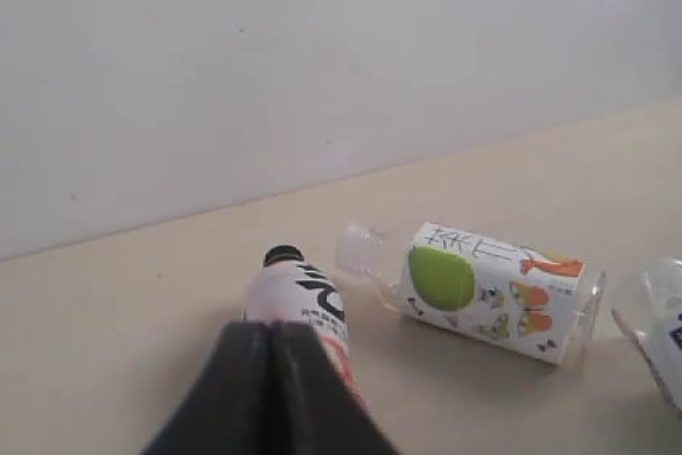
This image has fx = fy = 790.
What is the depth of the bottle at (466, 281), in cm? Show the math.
Physical size ≈ 18.7 cm
Endpoints: (338, 242), (595, 321)
Size in the image = √((595 - 338)² + (321 - 242)²) = 269 px
Distance from the camera = focal length × physical size / size in the image = 790 × 18.7 / 269 = 54.9 cm
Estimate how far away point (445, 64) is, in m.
0.776
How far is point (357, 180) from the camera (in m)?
0.776
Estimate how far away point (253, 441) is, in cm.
8.5
